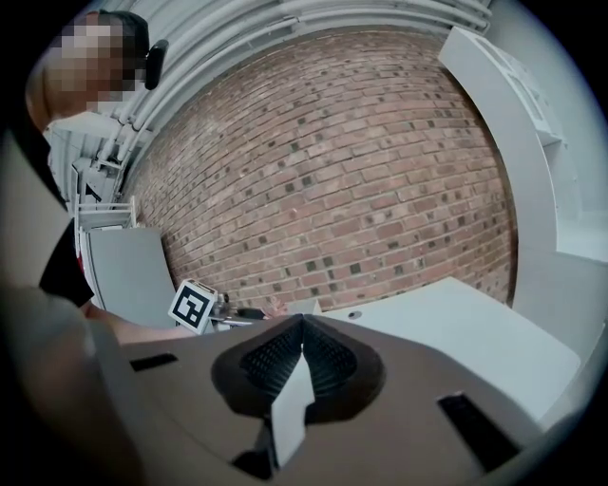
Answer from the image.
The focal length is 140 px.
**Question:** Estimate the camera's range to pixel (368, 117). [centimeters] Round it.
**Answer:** 48 cm from the camera.

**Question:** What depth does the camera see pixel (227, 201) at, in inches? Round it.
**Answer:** 26 in.

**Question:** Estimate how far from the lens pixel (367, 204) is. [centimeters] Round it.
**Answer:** Its depth is about 53 cm.

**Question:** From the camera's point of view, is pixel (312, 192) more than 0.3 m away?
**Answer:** yep

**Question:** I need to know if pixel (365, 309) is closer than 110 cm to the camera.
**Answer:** yep

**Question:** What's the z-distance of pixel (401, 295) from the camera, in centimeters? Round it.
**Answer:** 53 cm from the camera.

